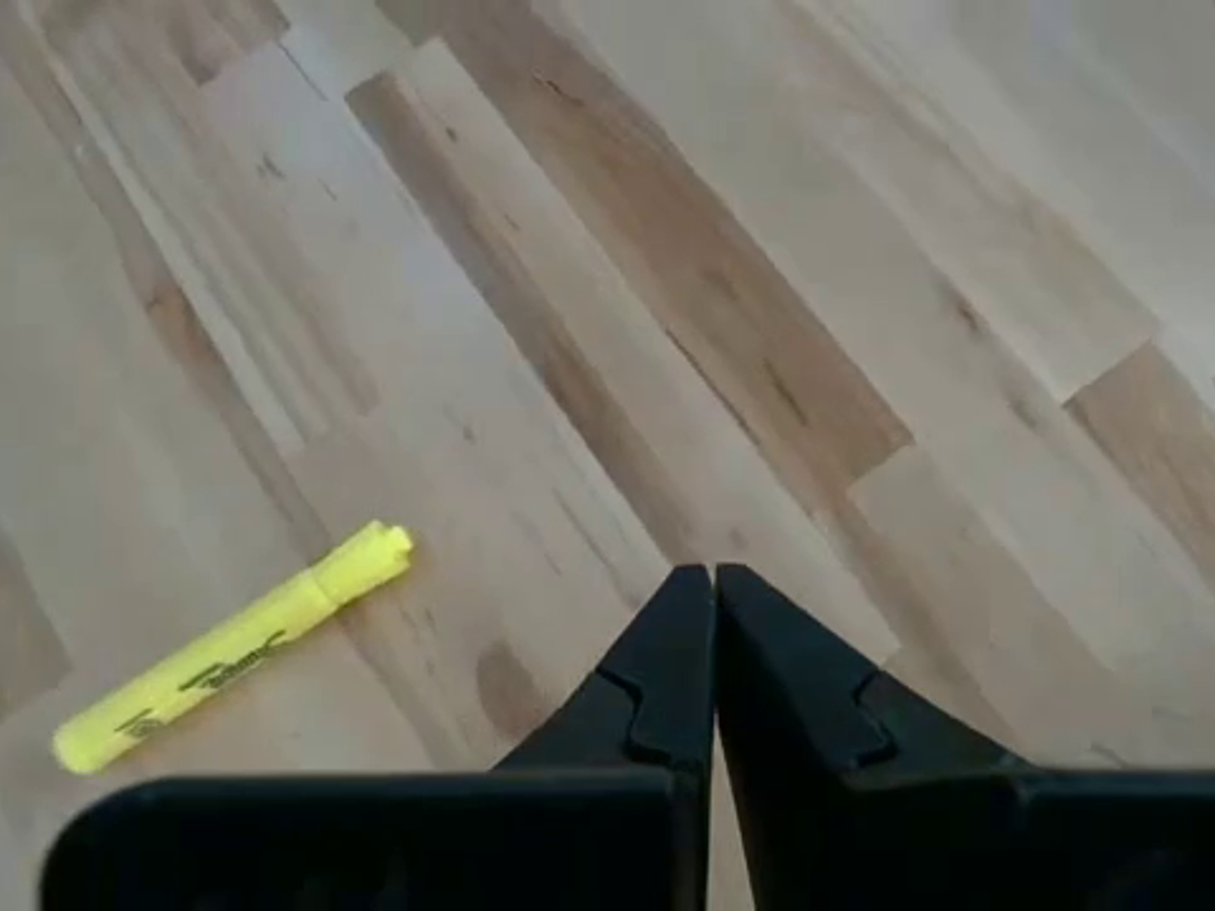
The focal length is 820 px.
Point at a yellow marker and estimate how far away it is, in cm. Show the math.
Location: (368, 557)
Opposite edges: (61, 760), (407, 535)
Size in pixels = √((407 - 61)² + (760 - 535)²) = 413 px
Physical size ≈ 12.4 cm
Distance from the camera = focal length × physical size / size in pixels = 820 × 12.4 / 413 = 24.6 cm
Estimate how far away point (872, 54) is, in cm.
29.7
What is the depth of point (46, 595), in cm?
27.5
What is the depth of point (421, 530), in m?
0.270
